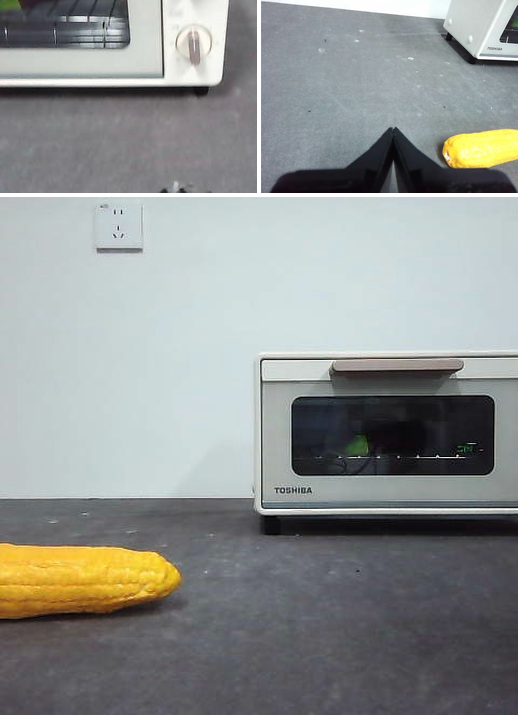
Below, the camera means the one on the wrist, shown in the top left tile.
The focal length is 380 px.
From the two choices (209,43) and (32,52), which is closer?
(209,43)

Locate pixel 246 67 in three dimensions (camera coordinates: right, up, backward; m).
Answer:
(0.159, 0.040, -0.497)

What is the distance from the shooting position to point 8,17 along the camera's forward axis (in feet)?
1.305

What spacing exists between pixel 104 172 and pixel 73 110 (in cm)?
10.9

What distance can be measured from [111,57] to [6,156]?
0.145 meters

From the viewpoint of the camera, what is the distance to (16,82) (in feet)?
1.425

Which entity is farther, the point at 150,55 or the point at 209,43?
the point at 150,55

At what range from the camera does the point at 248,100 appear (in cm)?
43.1

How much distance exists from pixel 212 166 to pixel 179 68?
0.384ft

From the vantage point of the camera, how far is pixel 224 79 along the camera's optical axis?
47.5 cm

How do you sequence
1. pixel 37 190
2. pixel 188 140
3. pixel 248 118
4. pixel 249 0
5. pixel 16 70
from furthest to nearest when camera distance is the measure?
pixel 249 0 > pixel 16 70 > pixel 248 118 > pixel 188 140 > pixel 37 190

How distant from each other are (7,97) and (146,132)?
0.178m

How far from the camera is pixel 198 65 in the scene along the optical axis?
400 mm

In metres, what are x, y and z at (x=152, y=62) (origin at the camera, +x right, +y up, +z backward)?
(0.026, 0.036, -0.414)

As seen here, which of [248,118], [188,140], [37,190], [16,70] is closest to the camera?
[37,190]

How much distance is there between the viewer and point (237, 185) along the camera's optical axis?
1.055ft

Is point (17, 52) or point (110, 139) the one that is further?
point (17, 52)

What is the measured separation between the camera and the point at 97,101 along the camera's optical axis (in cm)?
44.9

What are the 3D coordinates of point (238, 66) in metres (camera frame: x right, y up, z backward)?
(0.148, 0.041, -0.500)

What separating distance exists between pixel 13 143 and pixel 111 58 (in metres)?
0.132

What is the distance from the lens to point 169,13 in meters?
0.371

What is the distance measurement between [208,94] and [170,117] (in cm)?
6.7

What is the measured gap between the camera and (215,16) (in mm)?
369
